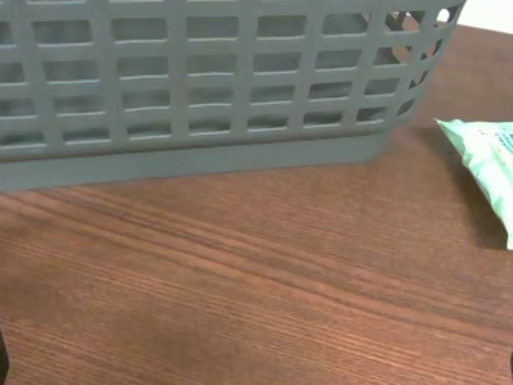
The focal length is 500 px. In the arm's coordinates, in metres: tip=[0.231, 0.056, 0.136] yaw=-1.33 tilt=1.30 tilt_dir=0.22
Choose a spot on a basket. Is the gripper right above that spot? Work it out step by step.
Basket: pixel (104, 31)
Spot straight below the gripper: below the image
Gap right in the image: about -0.077 m
Gap up in the image: about 0.178 m
Image right, in the arm's axes = (cos(yaw), sin(yaw)) = (cos(-1.33), sin(-1.33)) = (0.238, -0.971)
Image up, in the arm's axes = (-sin(yaw), cos(yaw)) = (0.971, 0.238)
Move = gap right * image right + gap up * image up = -0.077 * (0.238, -0.971) + 0.178 * (0.971, 0.238) = (0.155, 0.117) m
Target = tip + move = (0.231, 0.056) + (0.155, 0.117) = (0.386, 0.173) m
Distance to move = sqrt(0.155^2 + 0.117^2) = 0.194 m
Lined up (within 0.02 m)? 0.194 >= 0.02, so no
